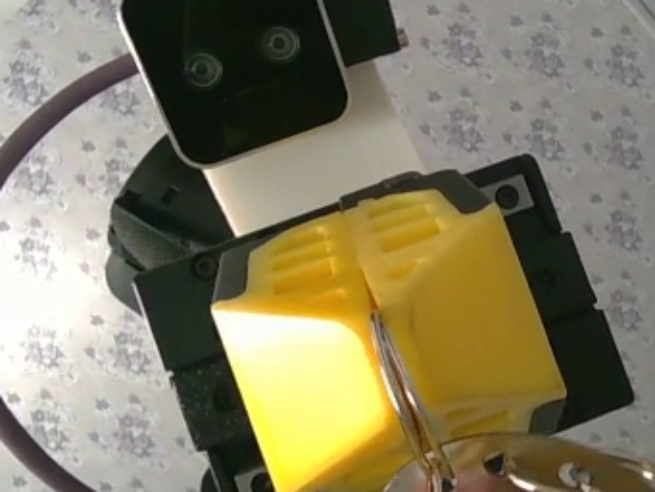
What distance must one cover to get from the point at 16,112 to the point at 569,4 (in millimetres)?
567

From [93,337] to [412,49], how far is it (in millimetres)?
437

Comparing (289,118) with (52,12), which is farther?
(52,12)

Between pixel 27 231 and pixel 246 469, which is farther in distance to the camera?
pixel 27 231

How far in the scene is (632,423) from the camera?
0.781 meters

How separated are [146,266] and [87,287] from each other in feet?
1.839

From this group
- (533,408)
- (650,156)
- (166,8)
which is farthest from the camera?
(650,156)

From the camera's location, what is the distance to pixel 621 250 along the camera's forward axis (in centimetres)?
77.3

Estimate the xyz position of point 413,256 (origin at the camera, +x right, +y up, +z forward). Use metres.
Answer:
(0.013, -0.002, 0.113)

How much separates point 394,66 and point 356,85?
0.605 meters

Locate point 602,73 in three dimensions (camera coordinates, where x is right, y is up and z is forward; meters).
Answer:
(0.289, 0.182, 0.765)

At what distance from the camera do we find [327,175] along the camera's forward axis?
0.634 ft

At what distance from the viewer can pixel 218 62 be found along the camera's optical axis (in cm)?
17.4

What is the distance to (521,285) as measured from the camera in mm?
118

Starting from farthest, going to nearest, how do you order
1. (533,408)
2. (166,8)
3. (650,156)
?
(650,156) → (166,8) → (533,408)

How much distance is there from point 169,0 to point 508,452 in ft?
0.391

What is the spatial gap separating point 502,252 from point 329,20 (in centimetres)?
8.5

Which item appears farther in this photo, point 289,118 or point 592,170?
point 592,170

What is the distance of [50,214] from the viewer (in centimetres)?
78.8

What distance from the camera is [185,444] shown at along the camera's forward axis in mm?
794

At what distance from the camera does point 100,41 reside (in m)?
0.779

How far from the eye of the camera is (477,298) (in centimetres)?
11.0

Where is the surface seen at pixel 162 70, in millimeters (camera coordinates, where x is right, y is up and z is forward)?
(-36, 39, 172)
